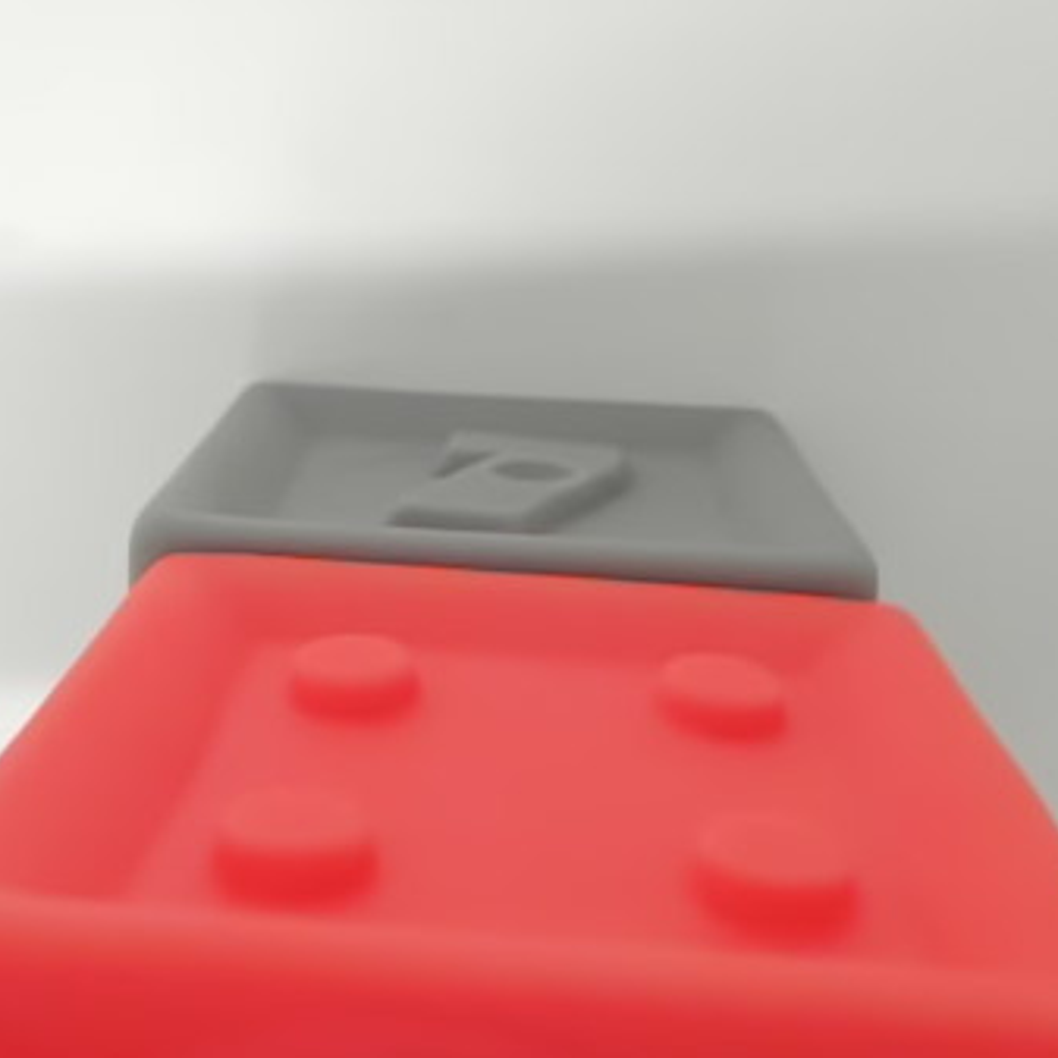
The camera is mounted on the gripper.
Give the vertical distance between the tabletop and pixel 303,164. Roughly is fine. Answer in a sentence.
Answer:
Its height is 0 millimeters.
